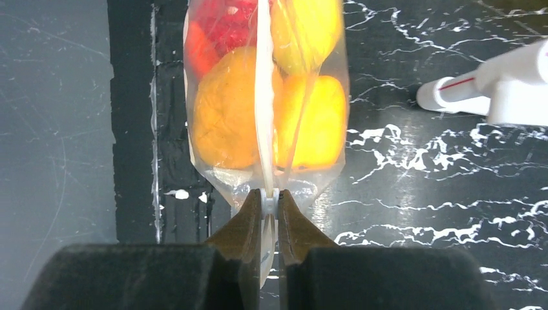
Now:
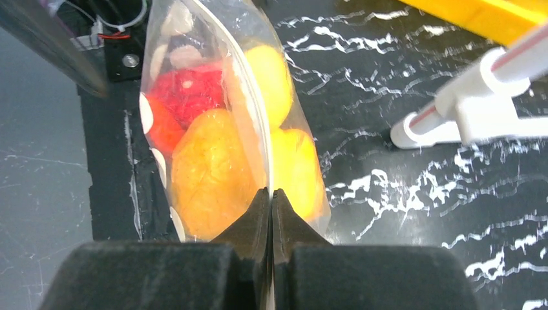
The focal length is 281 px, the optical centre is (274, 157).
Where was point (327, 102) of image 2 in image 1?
[363, 42]
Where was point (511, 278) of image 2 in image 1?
[479, 245]
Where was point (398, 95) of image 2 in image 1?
[439, 51]
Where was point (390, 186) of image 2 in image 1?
[400, 143]
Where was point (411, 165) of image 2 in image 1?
[428, 127]
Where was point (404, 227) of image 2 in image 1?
[400, 183]
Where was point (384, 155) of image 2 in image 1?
[404, 112]
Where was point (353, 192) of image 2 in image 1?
[363, 140]
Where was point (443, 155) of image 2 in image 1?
[462, 124]
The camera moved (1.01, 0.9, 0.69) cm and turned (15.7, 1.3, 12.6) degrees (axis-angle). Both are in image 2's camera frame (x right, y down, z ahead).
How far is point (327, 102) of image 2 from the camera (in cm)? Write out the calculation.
In image 1: (363, 42)
Lens distortion: small
Without the rotation = (363, 42) rotated by (-15.7, -1.3, -12.6) degrees = (333, 110)
Parallax in y = 110 − 102 = 8 px, too small to triangulate
Estimated depth ≈ 37.2 cm
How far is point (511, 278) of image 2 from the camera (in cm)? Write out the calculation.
In image 1: (479, 245)
Lens distortion: small
Without the rotation = (479, 245) rotated by (-15.7, -1.3, -12.6) degrees = (515, 283)
Parallax in y = 283 − 278 = 5 px, too small to triangulate
Estimated depth ≈ 33.2 cm
